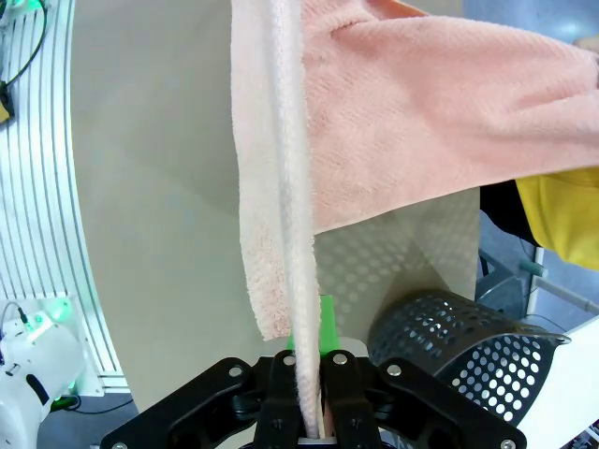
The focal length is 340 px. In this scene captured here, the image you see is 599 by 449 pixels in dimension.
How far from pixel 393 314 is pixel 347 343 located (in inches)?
3.46

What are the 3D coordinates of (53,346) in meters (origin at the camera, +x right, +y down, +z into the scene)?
(-0.472, 0.220, 0.498)

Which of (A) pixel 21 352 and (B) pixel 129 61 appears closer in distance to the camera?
(B) pixel 129 61

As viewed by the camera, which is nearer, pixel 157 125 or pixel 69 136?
pixel 157 125

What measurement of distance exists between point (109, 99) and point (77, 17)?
155 millimetres

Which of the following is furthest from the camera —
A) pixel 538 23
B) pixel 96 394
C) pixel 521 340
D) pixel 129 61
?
pixel 538 23

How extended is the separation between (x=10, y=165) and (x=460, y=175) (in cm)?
80.2

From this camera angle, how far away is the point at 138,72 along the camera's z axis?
378 mm

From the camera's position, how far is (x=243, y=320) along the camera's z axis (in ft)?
1.547

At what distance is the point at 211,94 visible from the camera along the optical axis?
40.2cm

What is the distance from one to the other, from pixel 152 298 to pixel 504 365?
548 millimetres

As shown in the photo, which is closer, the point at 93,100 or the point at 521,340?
the point at 93,100

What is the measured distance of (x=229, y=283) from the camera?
1.501 feet

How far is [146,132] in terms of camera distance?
39.7 cm

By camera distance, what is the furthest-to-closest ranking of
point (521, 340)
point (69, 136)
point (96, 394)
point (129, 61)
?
point (96, 394) > point (69, 136) > point (521, 340) > point (129, 61)

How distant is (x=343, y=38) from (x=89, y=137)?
0.359 m

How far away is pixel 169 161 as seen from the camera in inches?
16.17

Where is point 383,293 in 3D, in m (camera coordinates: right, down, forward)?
(0.125, 0.094, 0.499)

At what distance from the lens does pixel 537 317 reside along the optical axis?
168.5 cm

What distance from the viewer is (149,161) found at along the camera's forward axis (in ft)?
1.333

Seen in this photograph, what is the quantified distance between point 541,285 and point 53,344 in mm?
2175

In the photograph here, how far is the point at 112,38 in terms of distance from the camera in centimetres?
36.0

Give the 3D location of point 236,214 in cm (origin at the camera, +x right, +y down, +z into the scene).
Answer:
(-8.5, -2.2, 43.9)
